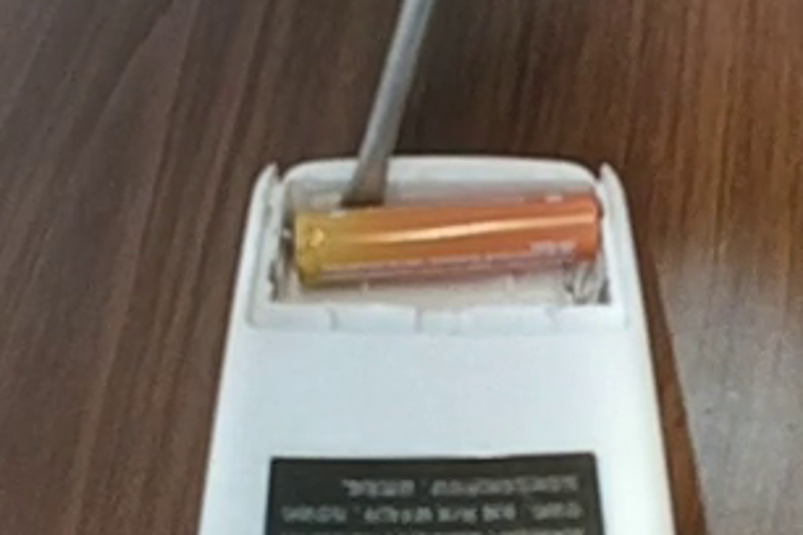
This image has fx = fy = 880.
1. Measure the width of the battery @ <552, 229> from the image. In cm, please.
1.0
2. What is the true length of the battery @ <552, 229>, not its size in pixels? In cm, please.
4.2
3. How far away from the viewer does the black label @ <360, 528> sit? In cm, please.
8.8
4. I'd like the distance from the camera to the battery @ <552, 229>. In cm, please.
11.9
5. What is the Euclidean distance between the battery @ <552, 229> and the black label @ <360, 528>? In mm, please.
49
